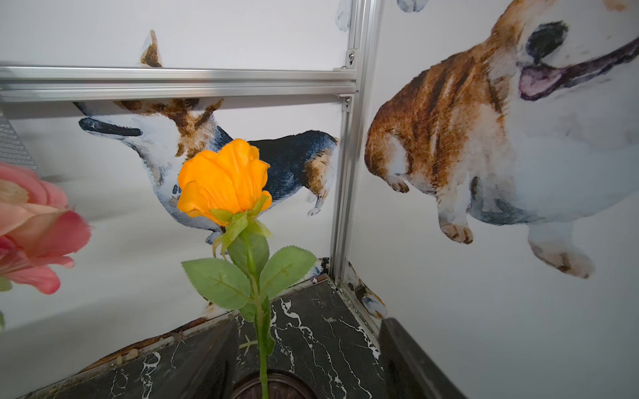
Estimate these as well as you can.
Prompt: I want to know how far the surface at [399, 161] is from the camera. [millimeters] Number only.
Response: 359

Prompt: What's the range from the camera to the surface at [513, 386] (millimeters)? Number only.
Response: 276

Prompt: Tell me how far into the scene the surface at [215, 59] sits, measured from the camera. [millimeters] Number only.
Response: 303

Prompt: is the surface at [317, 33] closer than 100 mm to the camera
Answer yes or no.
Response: no

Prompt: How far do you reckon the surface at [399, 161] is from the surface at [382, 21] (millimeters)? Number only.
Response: 194

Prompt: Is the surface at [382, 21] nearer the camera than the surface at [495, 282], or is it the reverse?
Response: surface at [495, 282]

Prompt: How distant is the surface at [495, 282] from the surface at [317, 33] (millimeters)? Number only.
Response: 400

